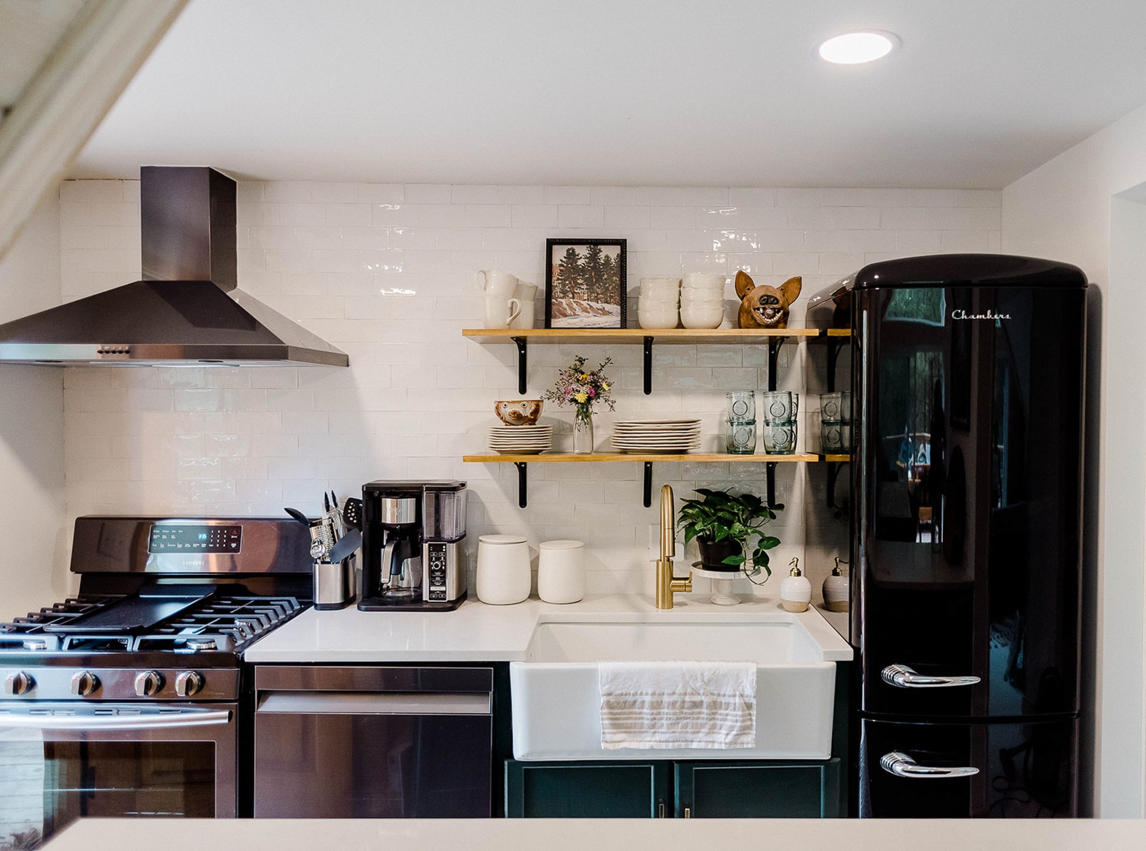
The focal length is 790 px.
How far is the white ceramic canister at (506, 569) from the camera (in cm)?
260.4
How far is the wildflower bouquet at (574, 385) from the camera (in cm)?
258.6
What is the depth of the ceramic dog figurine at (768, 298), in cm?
252.7
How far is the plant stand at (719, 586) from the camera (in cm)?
266.2
